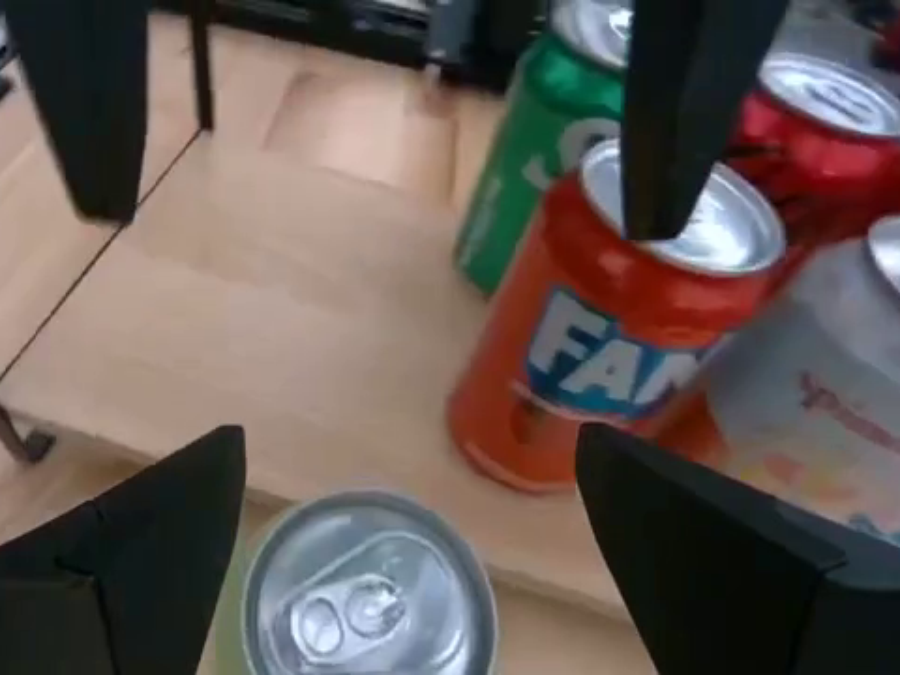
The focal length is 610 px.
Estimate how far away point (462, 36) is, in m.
0.511
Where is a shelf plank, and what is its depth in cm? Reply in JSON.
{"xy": [272, 312], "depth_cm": 26.5}
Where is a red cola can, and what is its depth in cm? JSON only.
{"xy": [825, 128], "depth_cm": 20.1}
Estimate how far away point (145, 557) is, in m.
0.067
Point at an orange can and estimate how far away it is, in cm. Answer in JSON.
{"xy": [614, 310], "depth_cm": 15.5}
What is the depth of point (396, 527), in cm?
13.3
